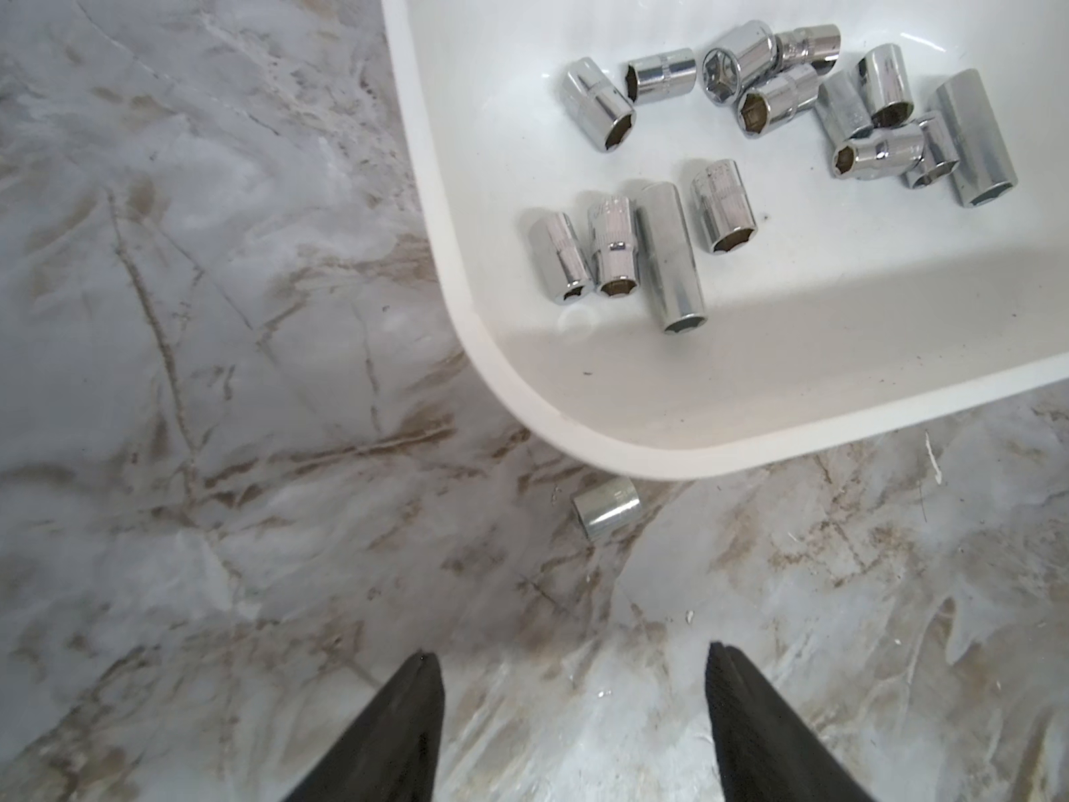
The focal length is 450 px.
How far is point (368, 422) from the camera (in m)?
0.149
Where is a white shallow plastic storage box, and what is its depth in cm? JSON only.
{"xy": [893, 307], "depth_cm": 17.4}
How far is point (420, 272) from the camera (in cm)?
15.9
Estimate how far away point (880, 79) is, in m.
0.175
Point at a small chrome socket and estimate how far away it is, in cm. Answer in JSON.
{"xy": [719, 193], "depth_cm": 16.0}
